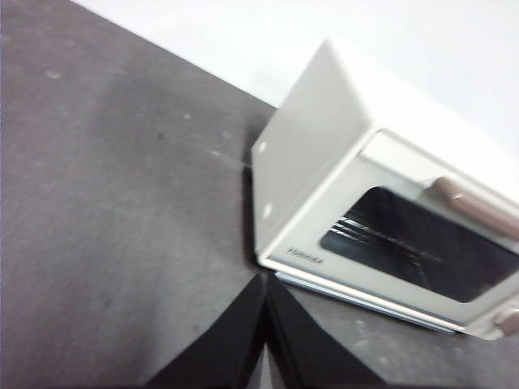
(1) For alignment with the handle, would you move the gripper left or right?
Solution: right
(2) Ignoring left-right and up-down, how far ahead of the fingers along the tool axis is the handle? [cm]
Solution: 16.4 cm
